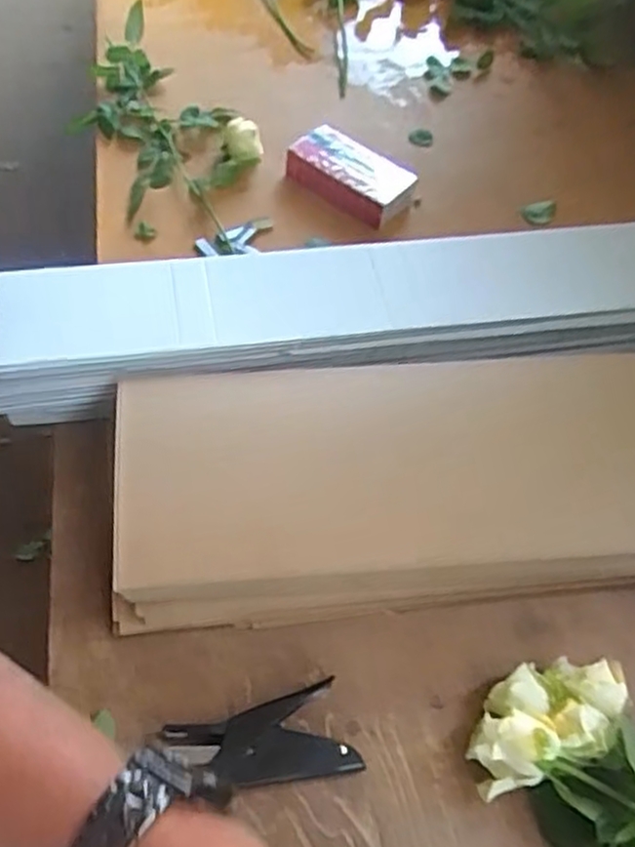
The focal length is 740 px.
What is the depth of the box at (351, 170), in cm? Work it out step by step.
Endpoints: (292, 143), (408, 209)
Actual size: about 16.6 cm
Size in the image = sqrt((408 - 292)^2 + (209 - 143)^2) = 133 px
Distance = focal length * actual size / size in the image = 740 * 16.6 / 133 = 92.4 cm
